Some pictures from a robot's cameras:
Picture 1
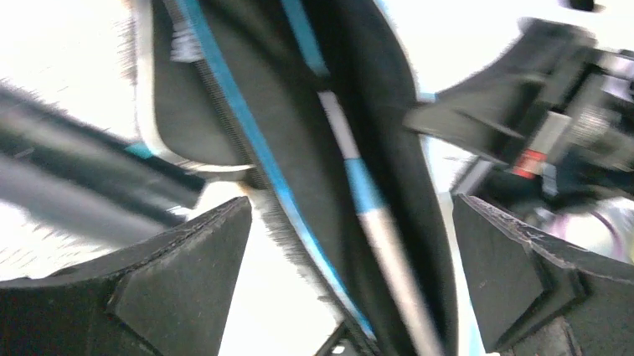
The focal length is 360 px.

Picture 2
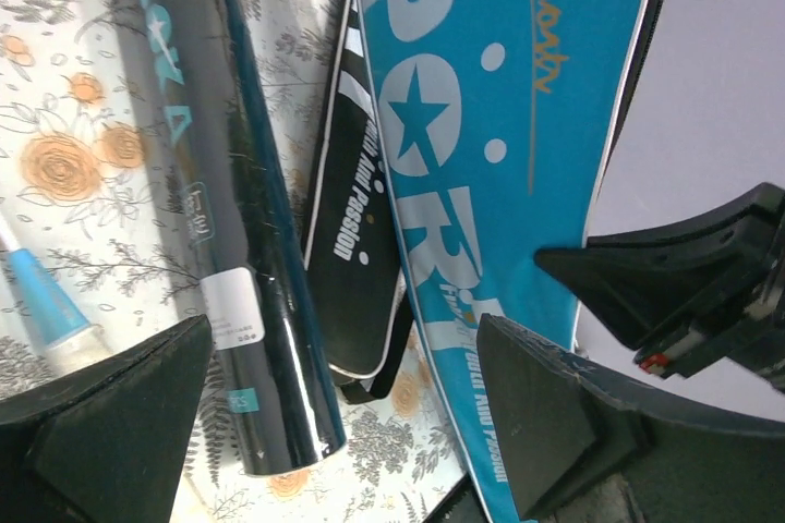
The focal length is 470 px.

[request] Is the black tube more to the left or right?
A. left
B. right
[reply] A
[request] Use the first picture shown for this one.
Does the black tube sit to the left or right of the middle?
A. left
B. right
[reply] A
